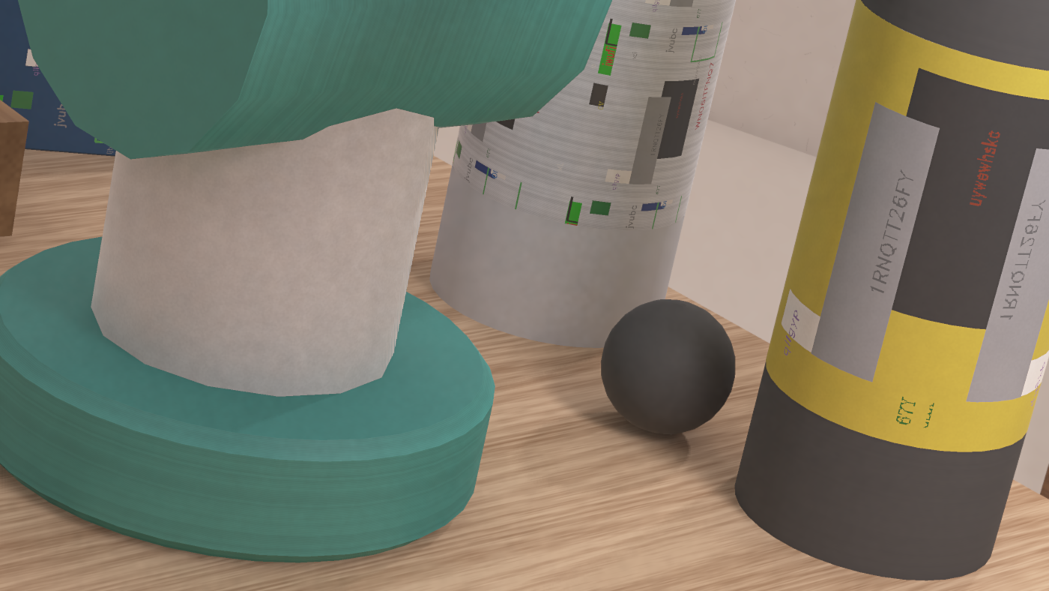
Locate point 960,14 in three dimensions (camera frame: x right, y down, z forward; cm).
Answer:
(11.3, -7.2, 78.2)

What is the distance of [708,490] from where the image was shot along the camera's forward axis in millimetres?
867

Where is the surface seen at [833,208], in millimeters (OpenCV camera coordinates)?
(84, -24, 819)

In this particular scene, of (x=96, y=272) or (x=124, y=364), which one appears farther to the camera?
(x=96, y=272)

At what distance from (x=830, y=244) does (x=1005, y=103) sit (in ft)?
0.212

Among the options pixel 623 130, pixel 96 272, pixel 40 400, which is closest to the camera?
pixel 40 400

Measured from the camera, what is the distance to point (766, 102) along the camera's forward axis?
13.325ft

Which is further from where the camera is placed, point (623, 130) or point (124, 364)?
point (623, 130)

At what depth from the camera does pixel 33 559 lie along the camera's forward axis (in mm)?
748

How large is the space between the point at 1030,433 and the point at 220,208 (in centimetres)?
261.0

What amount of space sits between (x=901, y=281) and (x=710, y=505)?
0.307 ft

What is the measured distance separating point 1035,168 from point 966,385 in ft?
0.208

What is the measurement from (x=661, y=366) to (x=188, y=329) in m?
0.160

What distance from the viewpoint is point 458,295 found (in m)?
0.954

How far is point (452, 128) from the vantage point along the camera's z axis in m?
3.853

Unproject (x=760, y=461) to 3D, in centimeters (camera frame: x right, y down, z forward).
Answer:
(6.6, 4.7, 85.0)

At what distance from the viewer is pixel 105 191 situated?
990 mm

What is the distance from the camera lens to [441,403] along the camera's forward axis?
79.8 centimetres

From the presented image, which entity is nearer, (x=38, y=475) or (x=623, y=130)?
(x=38, y=475)

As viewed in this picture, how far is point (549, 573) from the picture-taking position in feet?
2.617

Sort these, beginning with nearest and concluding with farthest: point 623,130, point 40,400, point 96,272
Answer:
point 40,400, point 96,272, point 623,130

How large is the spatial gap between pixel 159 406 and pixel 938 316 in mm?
209

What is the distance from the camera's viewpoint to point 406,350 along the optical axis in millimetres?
826
